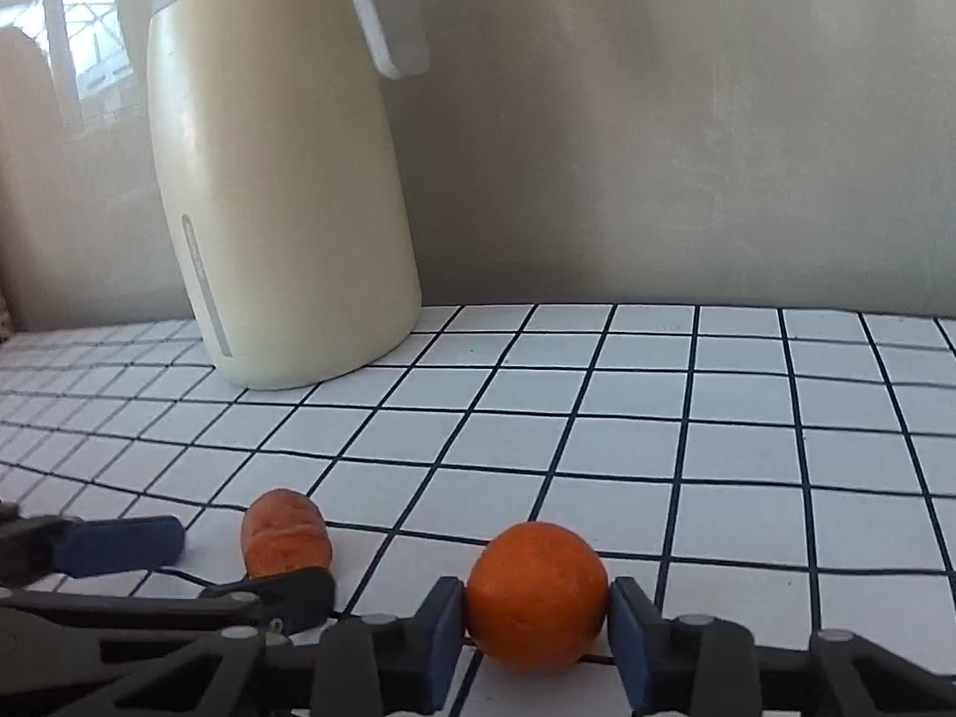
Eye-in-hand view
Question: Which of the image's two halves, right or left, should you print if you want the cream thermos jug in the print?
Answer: left

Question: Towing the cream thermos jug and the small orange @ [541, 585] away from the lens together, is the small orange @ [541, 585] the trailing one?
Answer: yes

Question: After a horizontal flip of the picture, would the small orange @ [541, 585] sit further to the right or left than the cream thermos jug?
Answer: left

